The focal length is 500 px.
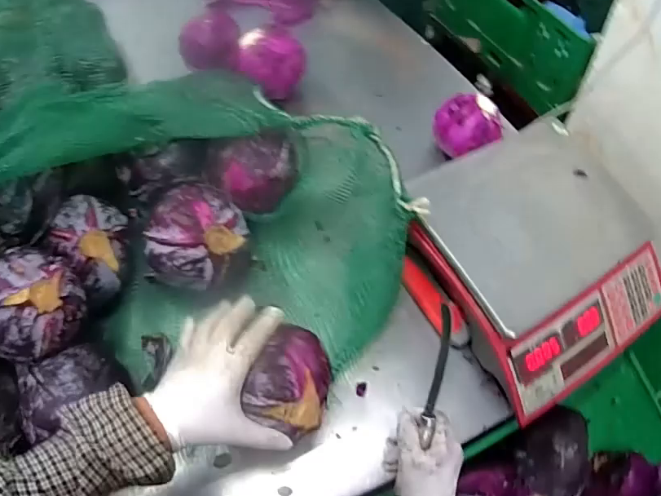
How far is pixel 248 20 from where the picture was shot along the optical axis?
0.86 m

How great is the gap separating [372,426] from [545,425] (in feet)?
0.90

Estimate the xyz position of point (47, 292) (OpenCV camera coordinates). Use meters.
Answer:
(-0.265, 0.044, 0.416)

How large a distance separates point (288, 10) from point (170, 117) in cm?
51.3

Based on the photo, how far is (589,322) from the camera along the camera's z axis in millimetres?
539

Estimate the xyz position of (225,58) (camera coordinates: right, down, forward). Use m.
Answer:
(-0.161, -0.301, 0.741)

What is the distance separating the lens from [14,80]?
63.3 cm

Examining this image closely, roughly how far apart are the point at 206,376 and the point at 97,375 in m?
0.14

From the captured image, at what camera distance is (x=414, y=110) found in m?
1.22

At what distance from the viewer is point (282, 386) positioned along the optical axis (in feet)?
1.39

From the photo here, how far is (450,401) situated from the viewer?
55.1 cm

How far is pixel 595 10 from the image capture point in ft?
4.00

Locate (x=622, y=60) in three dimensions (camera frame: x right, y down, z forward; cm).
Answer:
(73.1, -44.1, 100.8)

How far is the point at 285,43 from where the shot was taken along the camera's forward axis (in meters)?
0.73

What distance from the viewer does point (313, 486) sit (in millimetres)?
488
